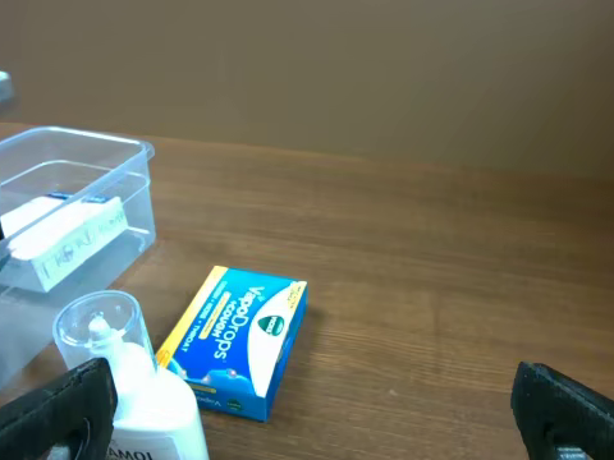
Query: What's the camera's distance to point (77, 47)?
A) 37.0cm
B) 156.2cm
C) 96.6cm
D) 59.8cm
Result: D
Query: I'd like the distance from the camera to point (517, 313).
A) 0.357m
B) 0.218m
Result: A
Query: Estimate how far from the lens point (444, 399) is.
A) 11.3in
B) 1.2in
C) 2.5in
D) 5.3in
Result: A
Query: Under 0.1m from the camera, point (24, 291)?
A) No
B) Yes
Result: A
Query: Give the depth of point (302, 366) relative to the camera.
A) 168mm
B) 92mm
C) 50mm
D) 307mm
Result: D
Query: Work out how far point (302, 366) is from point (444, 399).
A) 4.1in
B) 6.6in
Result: A
